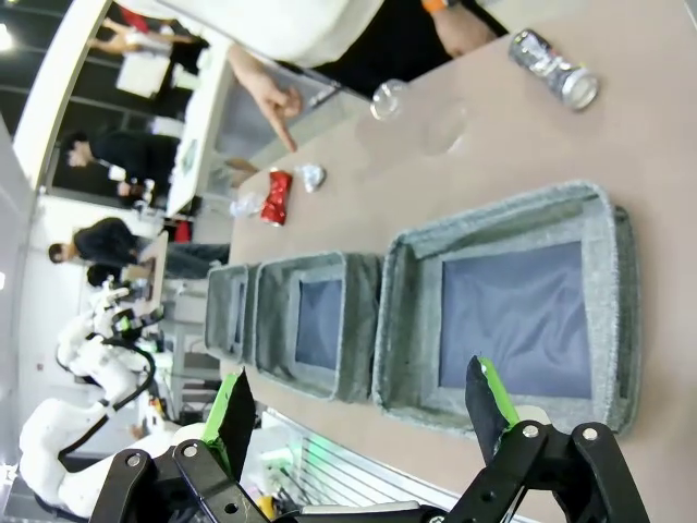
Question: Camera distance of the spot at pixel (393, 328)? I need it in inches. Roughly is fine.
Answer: 19 in

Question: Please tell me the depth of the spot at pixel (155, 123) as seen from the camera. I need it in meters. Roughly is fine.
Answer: 4.94 m

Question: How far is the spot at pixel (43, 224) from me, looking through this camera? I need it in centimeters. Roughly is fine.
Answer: 413 cm

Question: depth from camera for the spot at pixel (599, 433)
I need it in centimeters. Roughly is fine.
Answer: 9 cm

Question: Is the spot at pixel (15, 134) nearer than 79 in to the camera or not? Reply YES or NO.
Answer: NO

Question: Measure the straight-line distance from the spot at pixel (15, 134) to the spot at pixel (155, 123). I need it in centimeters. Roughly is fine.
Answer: 213 cm

